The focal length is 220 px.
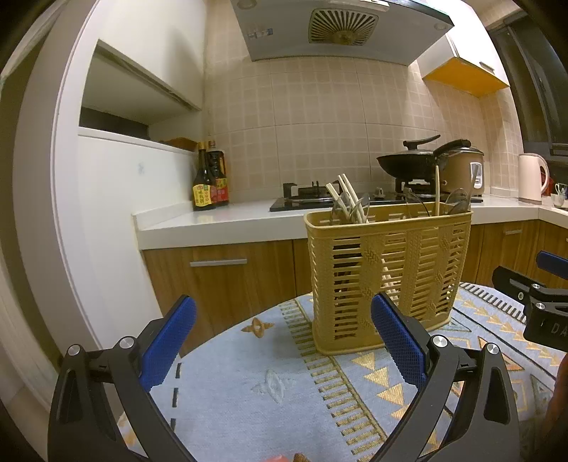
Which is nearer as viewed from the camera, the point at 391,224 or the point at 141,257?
the point at 391,224

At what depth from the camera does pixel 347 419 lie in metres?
0.130

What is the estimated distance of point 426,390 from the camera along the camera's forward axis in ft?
0.134

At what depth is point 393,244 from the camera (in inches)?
6.80

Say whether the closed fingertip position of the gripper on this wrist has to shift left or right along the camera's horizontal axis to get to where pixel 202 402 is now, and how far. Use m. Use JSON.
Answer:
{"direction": "left", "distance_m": 0.079}

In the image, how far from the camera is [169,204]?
2.143 feet

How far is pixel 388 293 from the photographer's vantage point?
7.37 inches

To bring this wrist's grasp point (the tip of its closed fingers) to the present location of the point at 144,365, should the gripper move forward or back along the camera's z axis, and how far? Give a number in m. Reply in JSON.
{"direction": "back", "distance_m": 0.075}

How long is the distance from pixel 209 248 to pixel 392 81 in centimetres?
120.5

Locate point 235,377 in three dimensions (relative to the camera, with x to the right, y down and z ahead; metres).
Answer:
(-0.050, 0.147, 0.190)

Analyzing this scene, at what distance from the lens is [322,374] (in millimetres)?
186

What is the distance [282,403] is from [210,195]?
0.744 meters

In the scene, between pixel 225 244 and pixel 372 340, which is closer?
pixel 372 340

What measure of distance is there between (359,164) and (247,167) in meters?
0.538

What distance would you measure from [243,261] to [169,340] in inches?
15.94

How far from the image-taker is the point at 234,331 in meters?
0.268

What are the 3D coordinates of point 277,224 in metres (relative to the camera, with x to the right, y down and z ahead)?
(-0.013, -0.026, 0.453)

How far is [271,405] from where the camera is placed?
0.155 meters

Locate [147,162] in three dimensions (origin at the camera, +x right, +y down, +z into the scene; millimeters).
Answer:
(-398, -215, 522)

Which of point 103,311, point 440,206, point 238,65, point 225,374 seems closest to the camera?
point 225,374

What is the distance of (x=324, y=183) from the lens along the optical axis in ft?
3.284

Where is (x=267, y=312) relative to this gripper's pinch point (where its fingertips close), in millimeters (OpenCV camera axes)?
(-23, 76, 173)

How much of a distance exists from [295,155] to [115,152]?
771 millimetres

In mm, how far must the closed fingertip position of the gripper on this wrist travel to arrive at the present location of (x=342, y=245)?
71

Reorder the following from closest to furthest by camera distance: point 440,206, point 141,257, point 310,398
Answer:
point 310,398
point 440,206
point 141,257

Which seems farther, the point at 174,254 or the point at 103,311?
the point at 174,254

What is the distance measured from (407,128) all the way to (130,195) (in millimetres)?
1229
